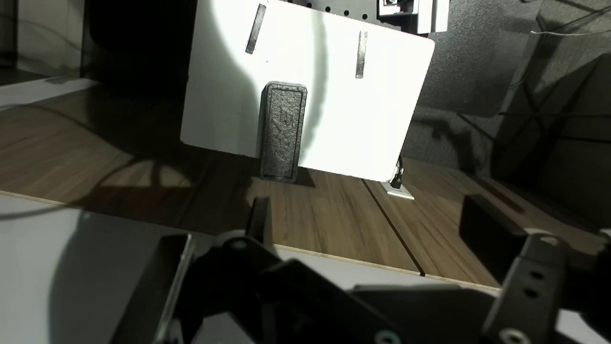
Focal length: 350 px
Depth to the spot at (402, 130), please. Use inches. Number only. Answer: 18.5
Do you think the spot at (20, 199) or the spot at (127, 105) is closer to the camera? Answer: spot at (20, 199)
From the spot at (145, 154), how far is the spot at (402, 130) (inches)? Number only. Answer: 22.8
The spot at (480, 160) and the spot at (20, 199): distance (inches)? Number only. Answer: 58.6
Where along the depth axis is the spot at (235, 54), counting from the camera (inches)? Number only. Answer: 17.2
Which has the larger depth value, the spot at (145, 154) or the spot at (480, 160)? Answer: spot at (480, 160)
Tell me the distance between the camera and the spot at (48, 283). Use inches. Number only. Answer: 15.6
